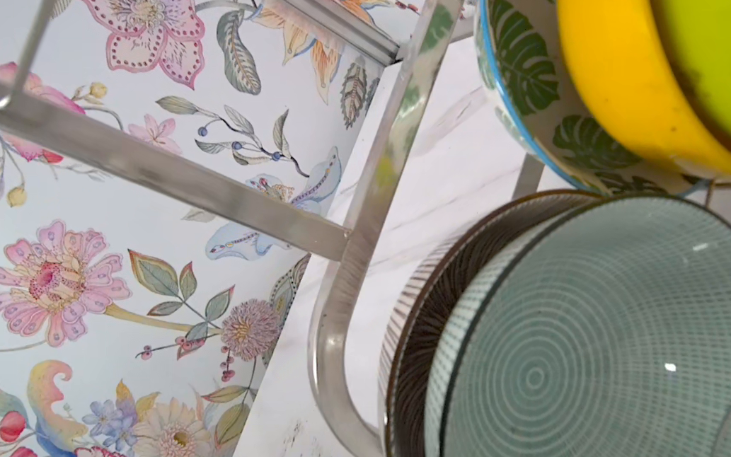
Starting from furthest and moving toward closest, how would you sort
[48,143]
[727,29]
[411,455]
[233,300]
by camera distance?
[233,300], [48,143], [411,455], [727,29]

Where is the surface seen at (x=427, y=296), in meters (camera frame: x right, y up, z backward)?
(0.017, -0.017, -0.125)

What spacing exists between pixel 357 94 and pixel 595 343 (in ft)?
2.166

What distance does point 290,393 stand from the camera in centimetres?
58.9

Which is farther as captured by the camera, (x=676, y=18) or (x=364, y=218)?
(x=364, y=218)

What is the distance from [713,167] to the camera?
12.2cm

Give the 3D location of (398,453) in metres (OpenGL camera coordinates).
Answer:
(0.009, -0.055, -0.124)

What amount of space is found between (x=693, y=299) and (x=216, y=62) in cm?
66.9

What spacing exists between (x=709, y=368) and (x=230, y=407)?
0.734 metres

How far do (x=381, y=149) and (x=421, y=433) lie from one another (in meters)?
0.100

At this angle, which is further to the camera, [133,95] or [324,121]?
[324,121]

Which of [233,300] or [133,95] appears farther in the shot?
[233,300]

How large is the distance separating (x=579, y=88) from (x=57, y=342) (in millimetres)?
727

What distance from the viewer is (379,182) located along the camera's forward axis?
18.2 cm

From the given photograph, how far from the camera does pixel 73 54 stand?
0.625 meters

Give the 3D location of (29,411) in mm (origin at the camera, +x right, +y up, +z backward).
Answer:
(-441, -228, -663)

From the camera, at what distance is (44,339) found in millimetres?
659

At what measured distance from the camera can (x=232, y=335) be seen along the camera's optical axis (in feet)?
2.447

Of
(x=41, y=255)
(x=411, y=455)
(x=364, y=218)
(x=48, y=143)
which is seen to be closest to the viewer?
(x=411, y=455)

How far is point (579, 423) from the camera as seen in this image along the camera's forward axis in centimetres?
14.9

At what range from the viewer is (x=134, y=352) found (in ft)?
2.298

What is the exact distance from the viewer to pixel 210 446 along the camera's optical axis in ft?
2.480

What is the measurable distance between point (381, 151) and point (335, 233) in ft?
0.113
